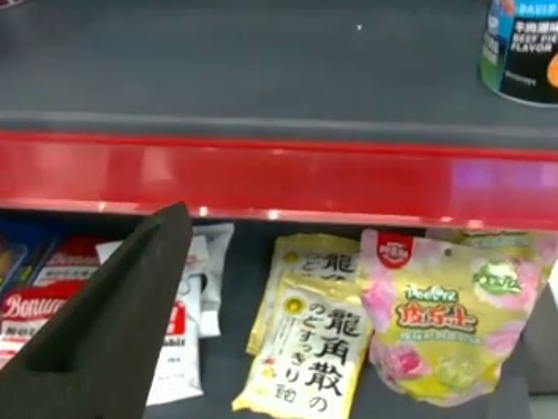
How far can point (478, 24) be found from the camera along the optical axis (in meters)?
0.320

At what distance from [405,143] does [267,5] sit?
0.578ft

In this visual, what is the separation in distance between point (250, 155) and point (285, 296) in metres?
0.417

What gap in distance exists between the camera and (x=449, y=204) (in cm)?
24.9

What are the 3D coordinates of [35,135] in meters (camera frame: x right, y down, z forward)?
(-0.122, -0.037, 0.287)

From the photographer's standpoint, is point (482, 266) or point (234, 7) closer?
point (234, 7)

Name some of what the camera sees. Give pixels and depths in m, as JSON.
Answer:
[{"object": "patterned can", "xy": [557, 26], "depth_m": 0.222}]

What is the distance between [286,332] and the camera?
2.035ft

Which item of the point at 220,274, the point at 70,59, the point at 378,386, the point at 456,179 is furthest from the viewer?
the point at 220,274

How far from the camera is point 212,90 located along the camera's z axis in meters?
0.290

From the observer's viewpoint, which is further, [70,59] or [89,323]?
[70,59]

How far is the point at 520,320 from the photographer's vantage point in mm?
460

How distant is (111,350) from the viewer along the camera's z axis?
0.088 metres

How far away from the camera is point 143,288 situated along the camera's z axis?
10.2cm

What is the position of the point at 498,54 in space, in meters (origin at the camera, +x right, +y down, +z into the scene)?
(0.109, -0.077, 0.251)

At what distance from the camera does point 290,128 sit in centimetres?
25.9

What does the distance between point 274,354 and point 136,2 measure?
391mm

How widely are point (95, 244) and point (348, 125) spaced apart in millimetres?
613
